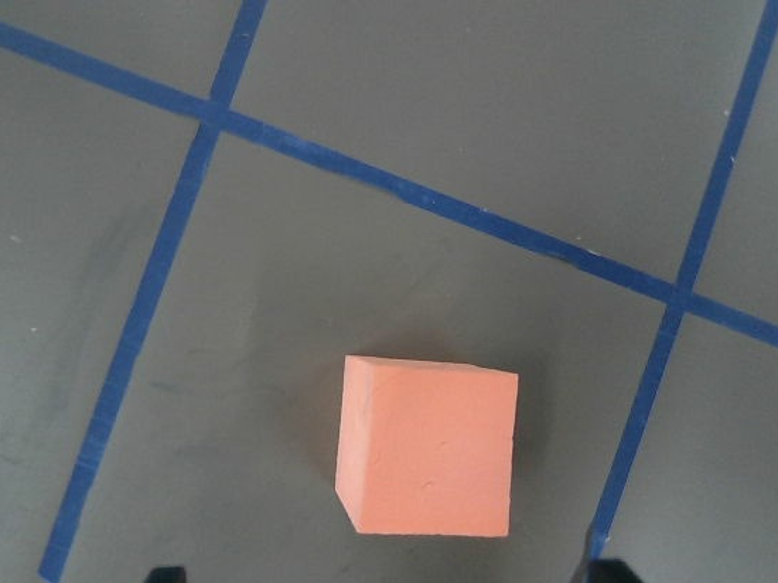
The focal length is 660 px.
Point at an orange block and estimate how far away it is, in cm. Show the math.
Pixel: (426, 428)
Edges: (420, 534), (431, 362)
Size in the image = √((431 - 420)² + (534 - 362)²) = 172 px
Actual size ≈ 6.4 cm
Depth = focal length × actual size / size in the image = 660 × 6.4 / 172 = 24.6 cm
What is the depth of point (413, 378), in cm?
24.1
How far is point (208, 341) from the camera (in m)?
0.289
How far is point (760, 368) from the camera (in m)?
0.323
